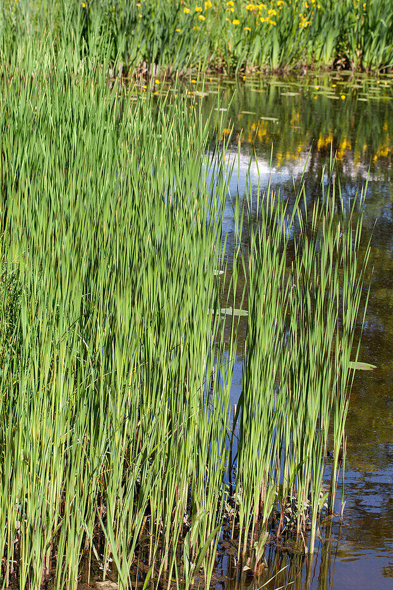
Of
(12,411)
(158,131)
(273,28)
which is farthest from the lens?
(273,28)

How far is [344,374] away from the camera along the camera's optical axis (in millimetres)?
4541

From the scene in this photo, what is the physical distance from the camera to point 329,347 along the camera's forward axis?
14.9 ft

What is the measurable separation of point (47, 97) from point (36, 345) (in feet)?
9.03

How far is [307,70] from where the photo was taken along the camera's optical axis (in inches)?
815

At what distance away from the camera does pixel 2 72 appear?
8.82 m

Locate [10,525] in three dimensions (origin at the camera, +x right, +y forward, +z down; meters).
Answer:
(-0.43, 3.74, 0.54)

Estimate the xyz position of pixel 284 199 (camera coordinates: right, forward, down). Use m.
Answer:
(0.55, 10.06, -0.59)

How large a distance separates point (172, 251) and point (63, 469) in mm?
760

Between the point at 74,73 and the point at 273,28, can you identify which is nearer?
the point at 74,73

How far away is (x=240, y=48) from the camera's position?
18.8 meters

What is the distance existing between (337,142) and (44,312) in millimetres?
10499

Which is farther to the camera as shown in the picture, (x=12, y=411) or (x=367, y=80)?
(x=367, y=80)

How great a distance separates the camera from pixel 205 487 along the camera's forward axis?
4.12 metres

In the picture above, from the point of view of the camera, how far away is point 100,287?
4.32m

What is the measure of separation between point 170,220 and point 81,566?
1.07 m

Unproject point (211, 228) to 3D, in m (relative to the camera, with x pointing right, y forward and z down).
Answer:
(0.05, 4.76, -0.20)

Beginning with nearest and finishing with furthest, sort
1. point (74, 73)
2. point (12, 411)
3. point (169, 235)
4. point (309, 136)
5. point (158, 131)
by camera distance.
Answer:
point (12, 411) < point (169, 235) < point (158, 131) < point (74, 73) < point (309, 136)

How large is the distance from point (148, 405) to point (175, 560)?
1.70 feet

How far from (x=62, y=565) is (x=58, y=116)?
261cm

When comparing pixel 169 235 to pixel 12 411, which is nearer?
pixel 12 411

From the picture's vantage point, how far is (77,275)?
4.29 meters

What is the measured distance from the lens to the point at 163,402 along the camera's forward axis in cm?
427
